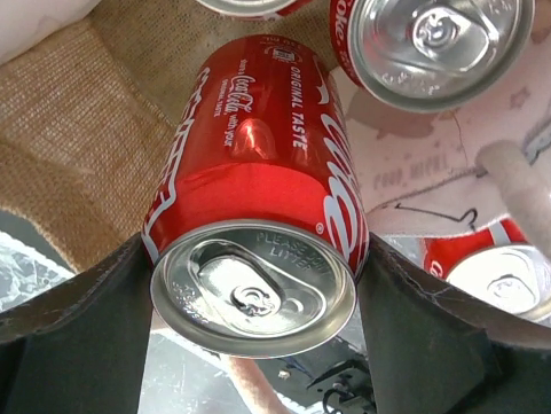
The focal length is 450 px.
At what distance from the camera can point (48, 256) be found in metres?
0.387

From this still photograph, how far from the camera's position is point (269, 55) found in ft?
0.540

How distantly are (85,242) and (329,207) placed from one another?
0.100 metres

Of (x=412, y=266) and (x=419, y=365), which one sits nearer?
(x=419, y=365)

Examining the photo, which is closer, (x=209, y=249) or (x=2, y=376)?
(x=2, y=376)

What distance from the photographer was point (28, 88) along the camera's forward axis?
0.186 metres

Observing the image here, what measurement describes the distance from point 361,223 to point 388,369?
0.038 meters

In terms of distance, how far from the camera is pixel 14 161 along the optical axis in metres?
0.160

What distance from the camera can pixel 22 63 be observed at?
0.192 m

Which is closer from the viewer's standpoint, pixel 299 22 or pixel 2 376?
pixel 2 376

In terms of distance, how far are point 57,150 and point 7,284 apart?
0.314m

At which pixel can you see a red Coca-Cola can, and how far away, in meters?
(258, 252), 0.112 meters

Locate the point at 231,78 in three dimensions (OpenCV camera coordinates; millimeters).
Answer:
(-15, -44, 152)

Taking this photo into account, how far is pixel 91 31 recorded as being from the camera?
0.237m

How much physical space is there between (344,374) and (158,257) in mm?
369

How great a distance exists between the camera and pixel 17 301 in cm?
43.4

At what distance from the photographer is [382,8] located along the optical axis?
13.3 cm

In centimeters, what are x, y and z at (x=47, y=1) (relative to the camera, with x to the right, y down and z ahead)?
(-9.4, -8.5, 17.9)
